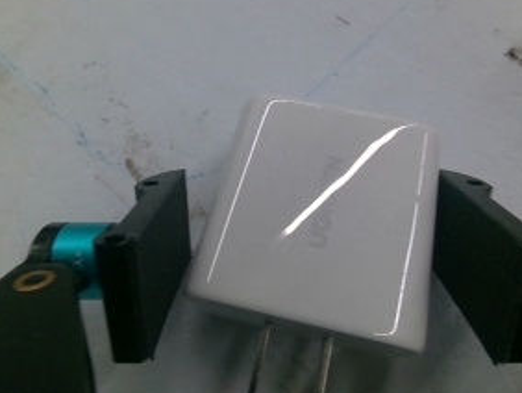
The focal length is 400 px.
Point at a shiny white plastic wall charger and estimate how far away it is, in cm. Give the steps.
Position in the image: (311, 260)
Endpoints: (215, 202), (432, 241)
Size in the image = sqrt((432 - 215)^2 + (241 - 202)^2) = 220 px
True size: about 4.5 cm
Depth = focal length * true size / size in the image = 400 * 4.5 / 220 = 8.2 cm
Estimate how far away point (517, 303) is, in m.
0.066
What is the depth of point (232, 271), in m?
0.080
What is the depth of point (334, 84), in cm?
12.8
